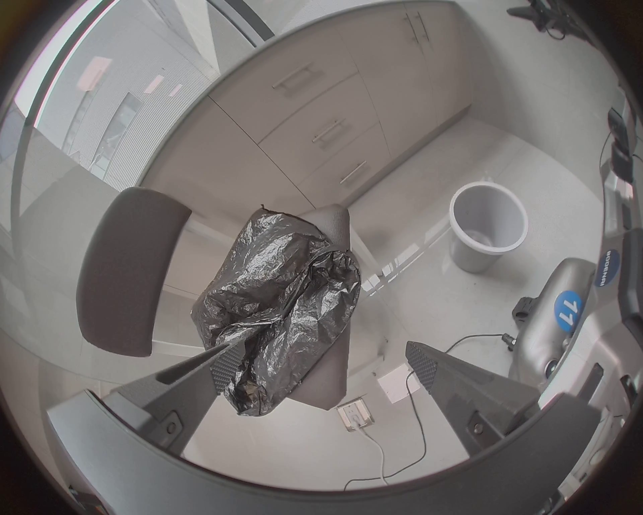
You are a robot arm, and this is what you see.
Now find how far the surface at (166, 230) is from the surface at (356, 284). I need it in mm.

Around 452 millimetres.

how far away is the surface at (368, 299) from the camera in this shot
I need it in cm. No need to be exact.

69 centimetres or so.

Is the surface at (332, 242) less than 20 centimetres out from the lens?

no

